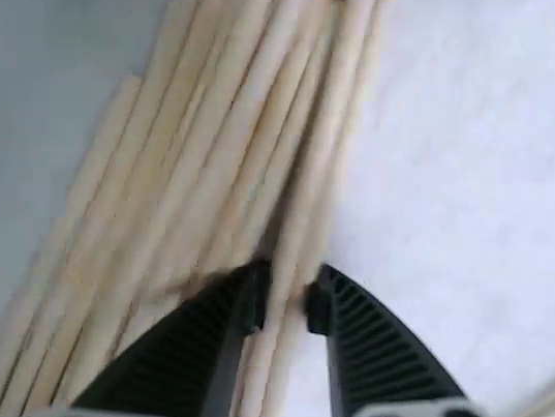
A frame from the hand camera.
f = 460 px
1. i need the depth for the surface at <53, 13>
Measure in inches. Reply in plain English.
That's 4.1in.
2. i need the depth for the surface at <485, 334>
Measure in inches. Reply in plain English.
That's 4.8in.
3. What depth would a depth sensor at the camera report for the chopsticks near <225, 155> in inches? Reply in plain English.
Somewhere near 4.5in.
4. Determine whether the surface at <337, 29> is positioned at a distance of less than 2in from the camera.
nope
